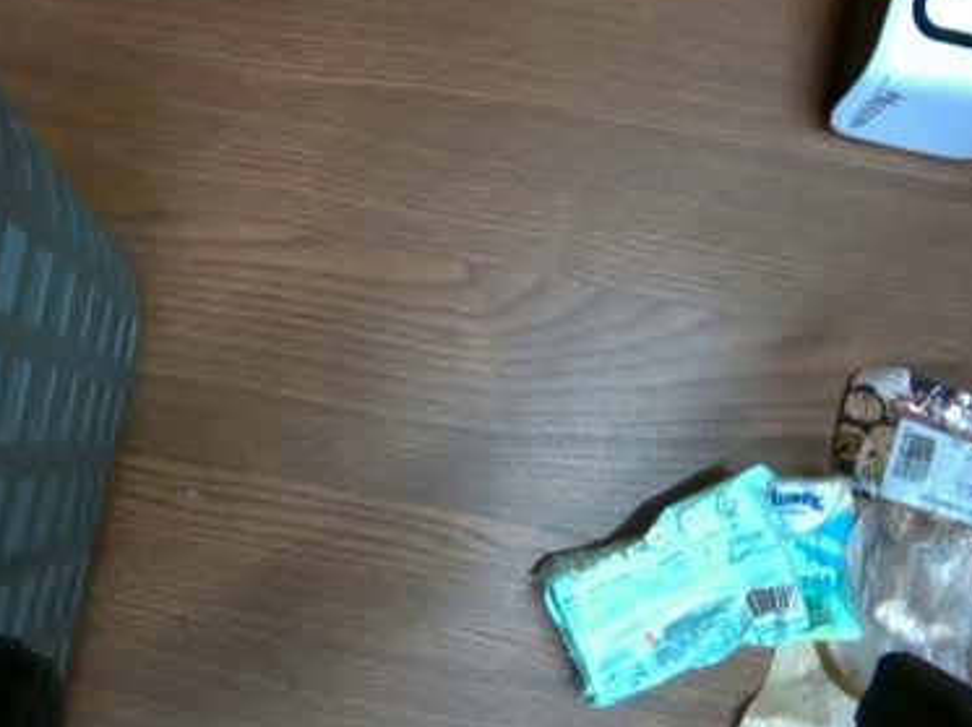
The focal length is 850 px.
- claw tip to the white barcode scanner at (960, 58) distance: 40.8cm.
